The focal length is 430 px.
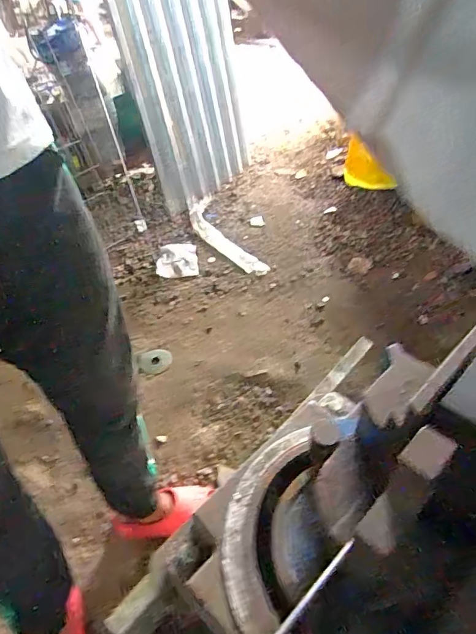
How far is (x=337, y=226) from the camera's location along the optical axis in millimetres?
1747

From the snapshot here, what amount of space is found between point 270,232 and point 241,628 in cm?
161.5

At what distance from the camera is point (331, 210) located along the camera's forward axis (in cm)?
186.9

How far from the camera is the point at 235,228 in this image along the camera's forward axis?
186.2cm

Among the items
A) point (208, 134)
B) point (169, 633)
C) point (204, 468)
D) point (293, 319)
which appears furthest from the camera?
point (208, 134)

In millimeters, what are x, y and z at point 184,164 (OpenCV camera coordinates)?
(-227, -652, 1860)

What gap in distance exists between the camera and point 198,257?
5.567ft

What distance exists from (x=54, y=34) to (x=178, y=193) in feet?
2.306

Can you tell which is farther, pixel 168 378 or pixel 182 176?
pixel 182 176

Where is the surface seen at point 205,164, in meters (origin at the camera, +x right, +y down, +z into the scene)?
(-0.146, -0.683, 1.940)

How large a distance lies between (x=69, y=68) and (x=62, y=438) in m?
1.350

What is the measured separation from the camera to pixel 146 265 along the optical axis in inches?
65.50

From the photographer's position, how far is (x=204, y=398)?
1240 mm

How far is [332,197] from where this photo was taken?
75.66 inches

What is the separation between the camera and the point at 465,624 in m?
0.325

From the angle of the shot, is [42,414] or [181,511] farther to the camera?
[42,414]

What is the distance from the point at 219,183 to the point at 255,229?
33.3 cm

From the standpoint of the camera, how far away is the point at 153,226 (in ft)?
6.079

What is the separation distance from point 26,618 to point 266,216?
1590 millimetres

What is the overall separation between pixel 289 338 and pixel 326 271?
361 mm

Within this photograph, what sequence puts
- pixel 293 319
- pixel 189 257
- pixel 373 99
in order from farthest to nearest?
pixel 189 257
pixel 293 319
pixel 373 99

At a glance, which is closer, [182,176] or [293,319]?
[293,319]

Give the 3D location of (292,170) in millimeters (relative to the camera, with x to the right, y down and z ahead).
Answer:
(280, -758, 2243)
